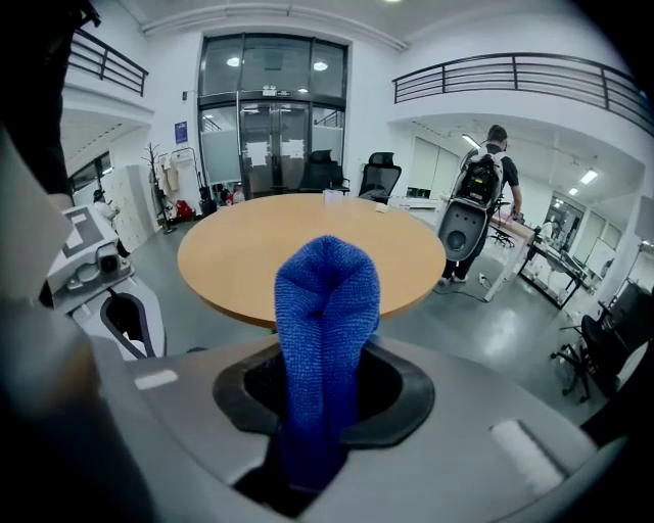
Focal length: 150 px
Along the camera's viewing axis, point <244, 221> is 58 centimeters out.
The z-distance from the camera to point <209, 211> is 284 centimeters.
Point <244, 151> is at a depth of 309 centimeters.
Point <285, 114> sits 290 centimeters from the camera.
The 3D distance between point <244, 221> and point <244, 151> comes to 386 centimeters.
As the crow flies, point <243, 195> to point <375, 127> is 394 centimeters.
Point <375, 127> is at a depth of 341 centimeters.
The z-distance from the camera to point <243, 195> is 332 centimeters.
